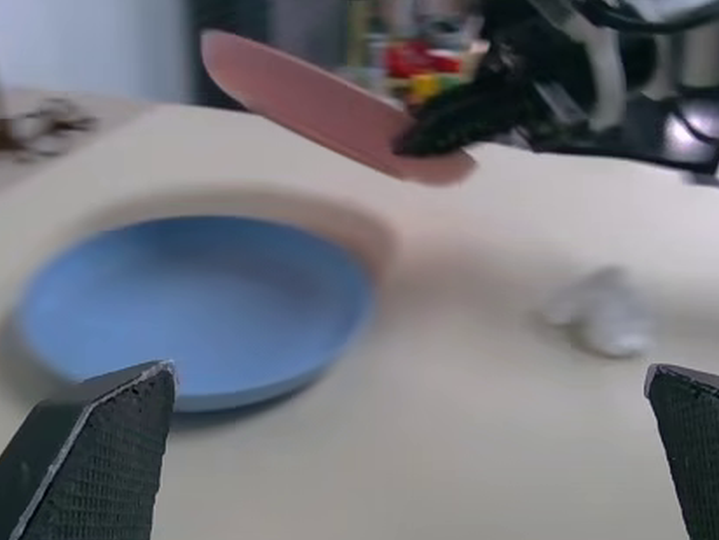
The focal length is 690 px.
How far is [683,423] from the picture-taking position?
91 mm

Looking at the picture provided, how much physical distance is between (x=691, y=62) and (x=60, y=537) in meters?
0.403

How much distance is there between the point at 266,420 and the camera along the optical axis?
0.319 meters

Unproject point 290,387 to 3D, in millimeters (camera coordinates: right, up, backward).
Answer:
(-33, -57, -328)

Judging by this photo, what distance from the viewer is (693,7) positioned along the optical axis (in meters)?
0.366

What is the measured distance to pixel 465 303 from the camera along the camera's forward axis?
423 millimetres

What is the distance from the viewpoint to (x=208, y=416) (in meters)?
0.319

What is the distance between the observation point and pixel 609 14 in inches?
13.87

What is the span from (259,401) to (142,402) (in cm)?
23.7

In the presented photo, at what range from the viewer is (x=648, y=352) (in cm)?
39.0

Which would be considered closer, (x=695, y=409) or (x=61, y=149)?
(x=695, y=409)

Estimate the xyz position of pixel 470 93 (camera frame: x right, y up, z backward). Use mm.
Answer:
(63, 100, -403)

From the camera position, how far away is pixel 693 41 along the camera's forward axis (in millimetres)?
374

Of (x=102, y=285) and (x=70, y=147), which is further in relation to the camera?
(x=70, y=147)

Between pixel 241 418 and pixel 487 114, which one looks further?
pixel 487 114

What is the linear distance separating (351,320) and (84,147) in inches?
15.95

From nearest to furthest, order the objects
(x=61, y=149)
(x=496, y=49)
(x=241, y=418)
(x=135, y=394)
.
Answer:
(x=135, y=394), (x=241, y=418), (x=496, y=49), (x=61, y=149)

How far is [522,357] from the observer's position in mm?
378

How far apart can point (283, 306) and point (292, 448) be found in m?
0.112

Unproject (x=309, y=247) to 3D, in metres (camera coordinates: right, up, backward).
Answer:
(-0.032, 0.014, -0.439)

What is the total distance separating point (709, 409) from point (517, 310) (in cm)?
33.8

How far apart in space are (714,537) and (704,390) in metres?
0.018

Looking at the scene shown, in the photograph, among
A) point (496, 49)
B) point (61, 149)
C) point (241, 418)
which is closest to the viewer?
point (241, 418)
